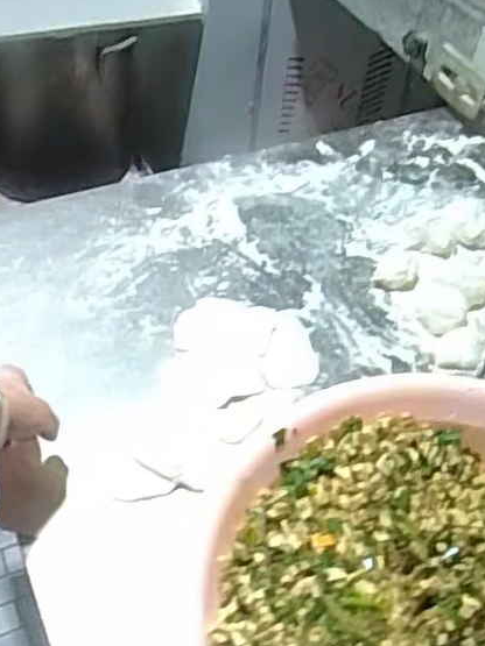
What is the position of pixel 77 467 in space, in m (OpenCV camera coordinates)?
(-0.132, 0.116, 0.606)

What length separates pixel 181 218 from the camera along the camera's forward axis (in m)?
0.84

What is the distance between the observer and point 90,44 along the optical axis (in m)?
1.30

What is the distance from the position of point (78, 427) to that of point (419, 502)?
28.0 centimetres

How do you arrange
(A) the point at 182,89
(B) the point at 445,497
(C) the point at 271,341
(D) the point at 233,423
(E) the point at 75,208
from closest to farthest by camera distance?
(B) the point at 445,497
(D) the point at 233,423
(C) the point at 271,341
(E) the point at 75,208
(A) the point at 182,89

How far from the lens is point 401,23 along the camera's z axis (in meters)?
1.05

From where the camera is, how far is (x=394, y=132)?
976 mm

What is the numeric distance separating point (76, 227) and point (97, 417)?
261 mm

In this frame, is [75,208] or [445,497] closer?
[445,497]

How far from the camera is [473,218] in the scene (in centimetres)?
83.4

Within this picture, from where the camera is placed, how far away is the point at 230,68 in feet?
4.86

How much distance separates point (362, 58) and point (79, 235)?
2.860 feet

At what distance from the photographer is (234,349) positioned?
69.4 centimetres

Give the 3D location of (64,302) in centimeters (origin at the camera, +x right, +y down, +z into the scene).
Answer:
(-17.5, -2.1, 74.9)

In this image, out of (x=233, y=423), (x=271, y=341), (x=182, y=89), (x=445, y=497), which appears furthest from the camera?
(x=182, y=89)

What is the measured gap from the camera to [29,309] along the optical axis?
2.414ft

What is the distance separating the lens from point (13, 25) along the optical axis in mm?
1233

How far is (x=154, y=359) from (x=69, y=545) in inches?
7.39

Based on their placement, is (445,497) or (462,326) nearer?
(445,497)

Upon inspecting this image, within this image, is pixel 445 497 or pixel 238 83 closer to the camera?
pixel 445 497

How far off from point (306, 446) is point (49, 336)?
0.997ft

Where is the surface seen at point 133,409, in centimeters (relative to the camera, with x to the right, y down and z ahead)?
(-9.3, 7.3, 64.7)

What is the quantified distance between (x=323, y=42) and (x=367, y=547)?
3.839 feet
